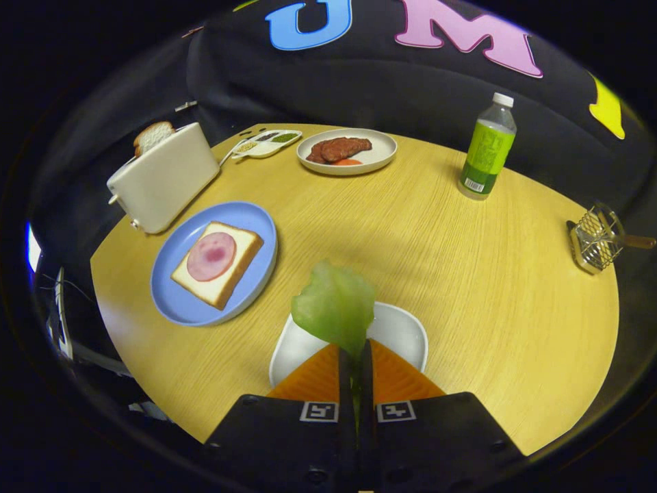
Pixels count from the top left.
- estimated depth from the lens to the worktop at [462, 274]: 23.3 centimetres
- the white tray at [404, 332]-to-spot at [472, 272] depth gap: 3.8 centimetres
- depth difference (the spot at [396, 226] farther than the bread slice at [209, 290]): 5.9 centimetres
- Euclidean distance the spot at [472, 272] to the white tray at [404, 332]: 12.5 centimetres
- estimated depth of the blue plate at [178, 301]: 24.4 centimetres
